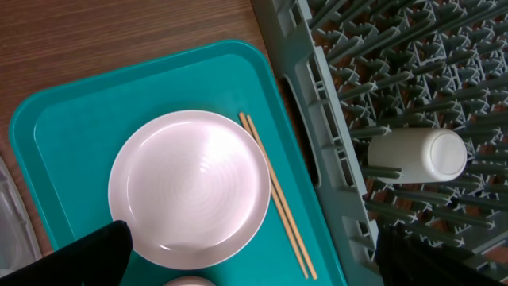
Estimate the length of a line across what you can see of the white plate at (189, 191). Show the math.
Real size ~ 18.5 cm
Edges: (146, 124), (234, 254)
Size in pixels = sqrt((234 - 146)**2 + (254 - 124)**2) = 157 px
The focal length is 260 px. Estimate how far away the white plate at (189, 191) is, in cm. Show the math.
Distance = focal length * real size / size in pixels = 260 * 18.5 / 157 = 30.6 cm
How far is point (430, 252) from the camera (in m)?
0.071
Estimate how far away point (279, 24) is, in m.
0.305
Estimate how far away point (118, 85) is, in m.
0.309
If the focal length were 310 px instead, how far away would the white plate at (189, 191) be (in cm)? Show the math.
Distance = focal length * real size / size in pixels = 310 * 18.5 / 157 = 36.5 cm
